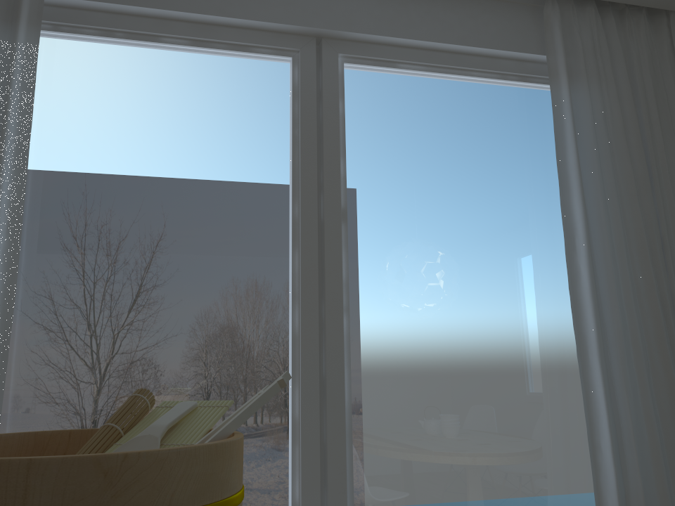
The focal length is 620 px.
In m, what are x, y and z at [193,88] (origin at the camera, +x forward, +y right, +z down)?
(2.28, -0.54, -0.61)

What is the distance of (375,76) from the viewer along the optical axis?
2.48 meters

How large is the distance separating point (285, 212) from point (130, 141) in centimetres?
60

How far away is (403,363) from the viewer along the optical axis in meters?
2.28

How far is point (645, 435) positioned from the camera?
2.24 metres

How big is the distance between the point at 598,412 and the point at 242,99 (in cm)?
172

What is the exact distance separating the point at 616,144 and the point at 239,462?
2276 mm

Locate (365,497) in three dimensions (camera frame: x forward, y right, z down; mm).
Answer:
(2151, 93, 818)

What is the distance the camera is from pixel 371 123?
7.99ft

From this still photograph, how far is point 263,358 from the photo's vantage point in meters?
2.15

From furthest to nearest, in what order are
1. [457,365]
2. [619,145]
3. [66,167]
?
[619,145] → [457,365] → [66,167]

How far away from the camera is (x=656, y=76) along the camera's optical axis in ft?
8.69

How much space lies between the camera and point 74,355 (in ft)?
6.60

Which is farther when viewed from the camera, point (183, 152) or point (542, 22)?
point (542, 22)

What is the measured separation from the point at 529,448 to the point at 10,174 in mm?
2013

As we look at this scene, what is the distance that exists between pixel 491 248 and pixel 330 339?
751mm

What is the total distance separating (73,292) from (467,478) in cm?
149

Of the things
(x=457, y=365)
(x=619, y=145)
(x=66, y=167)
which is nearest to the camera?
(x=66, y=167)

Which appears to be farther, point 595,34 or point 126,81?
point 595,34

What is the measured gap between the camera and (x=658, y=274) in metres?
2.40

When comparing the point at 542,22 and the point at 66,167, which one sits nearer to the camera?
the point at 66,167

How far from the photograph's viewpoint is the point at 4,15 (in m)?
2.03

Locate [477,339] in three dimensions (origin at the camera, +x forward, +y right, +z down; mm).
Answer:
(2364, 523, 324)
